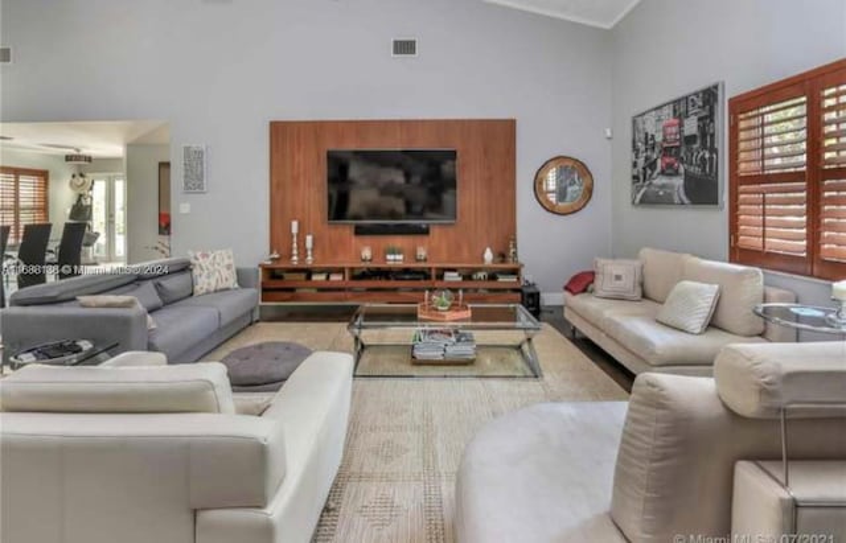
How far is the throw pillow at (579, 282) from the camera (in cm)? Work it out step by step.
Edges: (565, 283), (593, 283)
Real size: about 26.3 cm
Apparent size = 593 - 565 = 28 px
Focal length: about 550 px
Depth = focal length * real size / apparent size = 550 * 26.3 / 28 = 516.6 cm
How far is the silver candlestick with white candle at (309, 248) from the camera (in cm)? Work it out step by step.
Edges: (309, 233), (309, 263)
Real size: about 36.8 cm
Apparent size = 263 - 233 = 30 px
Depth = focal length * real size / apparent size = 550 * 36.8 / 30 = 674.7 cm
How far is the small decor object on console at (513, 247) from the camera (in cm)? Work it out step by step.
Edges: (513, 235), (513, 263)
Real size: about 33.8 cm
Apparent size = 263 - 235 = 28 px
Depth = focal length * real size / apparent size = 550 * 33.8 / 28 = 663.9 cm
